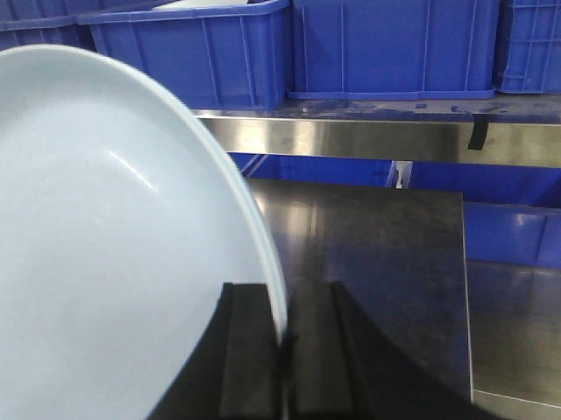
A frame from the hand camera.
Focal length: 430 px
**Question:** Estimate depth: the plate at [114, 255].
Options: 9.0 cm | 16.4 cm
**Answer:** 16.4 cm

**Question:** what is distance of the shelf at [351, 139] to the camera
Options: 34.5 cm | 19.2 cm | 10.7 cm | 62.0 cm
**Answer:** 62.0 cm

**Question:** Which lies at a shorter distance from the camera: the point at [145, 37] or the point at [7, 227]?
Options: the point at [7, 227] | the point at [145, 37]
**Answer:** the point at [7, 227]

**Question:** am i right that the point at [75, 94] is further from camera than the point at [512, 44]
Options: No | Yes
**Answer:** No

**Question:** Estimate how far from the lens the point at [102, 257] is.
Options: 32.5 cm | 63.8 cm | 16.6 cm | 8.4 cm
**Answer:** 16.6 cm

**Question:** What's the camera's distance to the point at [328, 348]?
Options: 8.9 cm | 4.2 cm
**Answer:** 8.9 cm

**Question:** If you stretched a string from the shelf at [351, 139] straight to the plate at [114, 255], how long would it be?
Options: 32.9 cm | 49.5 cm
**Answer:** 49.5 cm

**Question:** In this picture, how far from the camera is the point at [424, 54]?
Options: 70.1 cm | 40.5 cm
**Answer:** 70.1 cm

